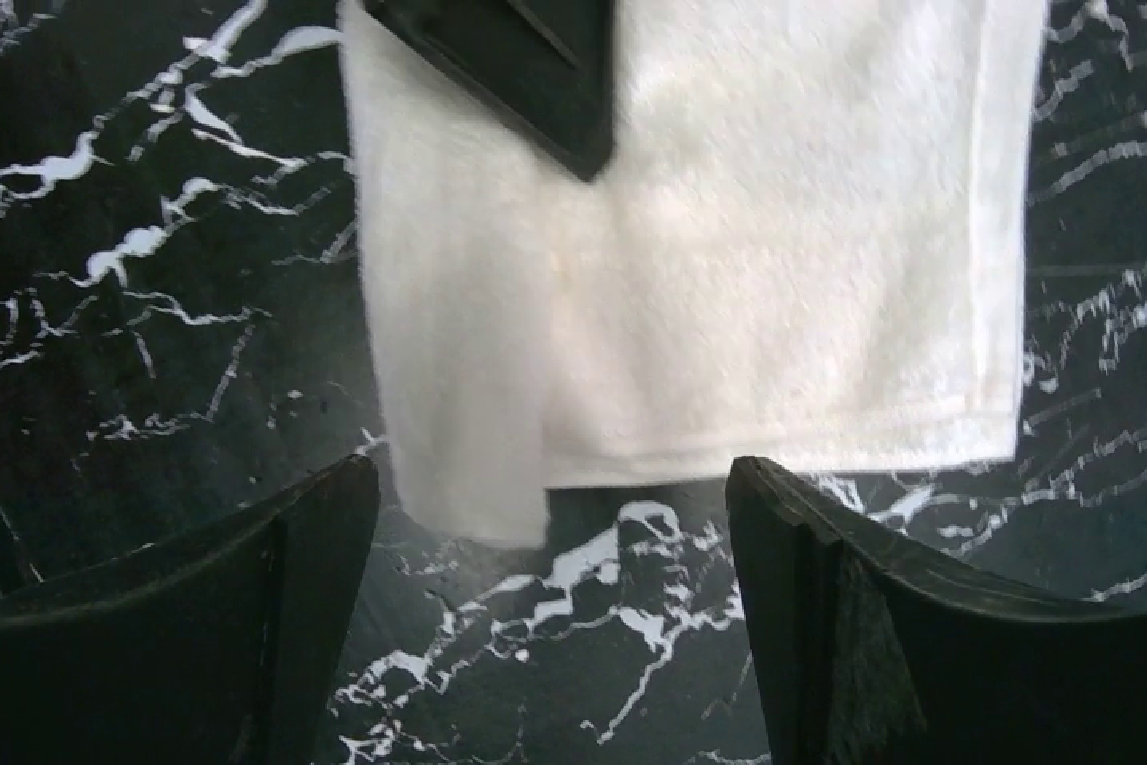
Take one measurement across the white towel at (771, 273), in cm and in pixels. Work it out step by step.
True size: about 20.0 cm
Edges: (364, 273), (1021, 273)
Size in the image = 1021 - 364 = 657 px
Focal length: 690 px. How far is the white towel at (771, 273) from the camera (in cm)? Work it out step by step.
Distance from the camera = focal length * true size / size in the image = 690 * 20.0 / 657 = 21.0 cm
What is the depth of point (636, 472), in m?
0.227
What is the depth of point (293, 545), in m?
0.103
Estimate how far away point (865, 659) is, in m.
0.078
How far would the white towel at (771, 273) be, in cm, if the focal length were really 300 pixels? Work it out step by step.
Distance from the camera = focal length * true size / size in the image = 300 * 20.0 / 657 = 9.1 cm
